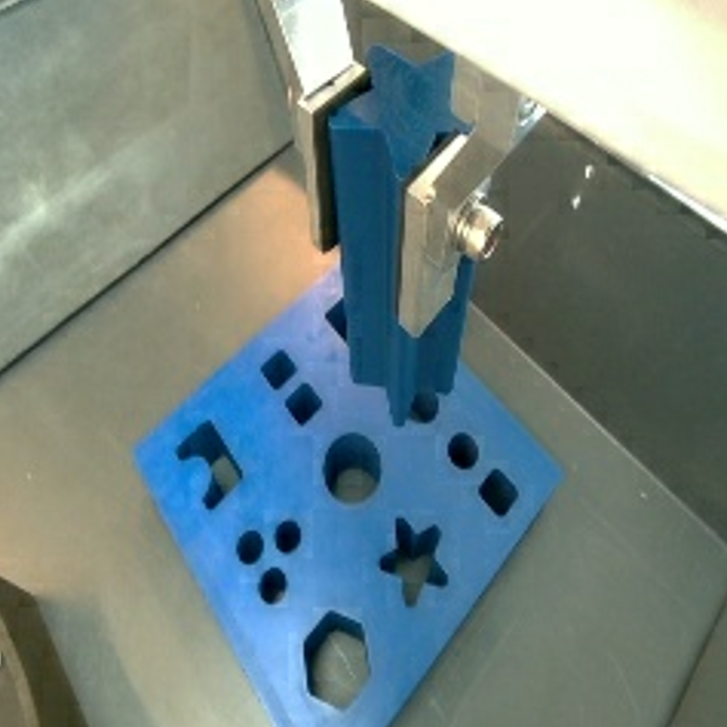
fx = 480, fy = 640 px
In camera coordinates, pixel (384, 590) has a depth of 31.5 centimetres.
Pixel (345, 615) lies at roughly 30.9 centimetres from the camera.
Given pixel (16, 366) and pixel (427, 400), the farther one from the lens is pixel (16, 366).
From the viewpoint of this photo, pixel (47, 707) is 29.3 centimetres away.
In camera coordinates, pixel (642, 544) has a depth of 37.7 centimetres.
